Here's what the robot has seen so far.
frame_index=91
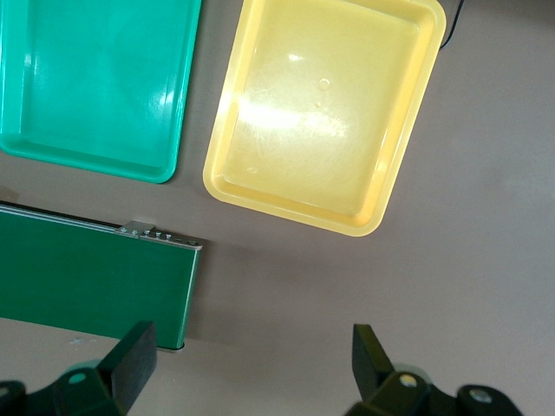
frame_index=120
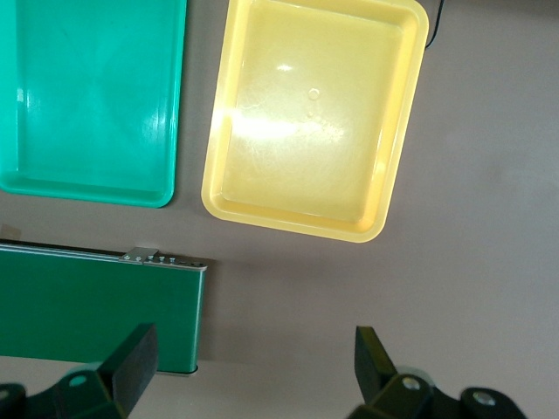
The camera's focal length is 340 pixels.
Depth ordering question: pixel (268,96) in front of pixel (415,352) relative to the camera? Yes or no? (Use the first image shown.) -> yes
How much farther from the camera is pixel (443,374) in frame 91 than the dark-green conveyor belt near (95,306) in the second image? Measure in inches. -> 4.5 inches
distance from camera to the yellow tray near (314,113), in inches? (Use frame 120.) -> 19.0 inches
